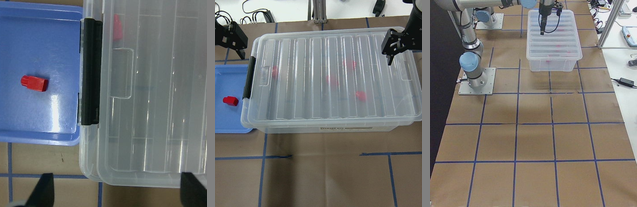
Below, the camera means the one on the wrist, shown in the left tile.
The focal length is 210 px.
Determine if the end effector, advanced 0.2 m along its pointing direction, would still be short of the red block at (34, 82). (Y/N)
Y
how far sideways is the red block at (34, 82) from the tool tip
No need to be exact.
0.17 m left
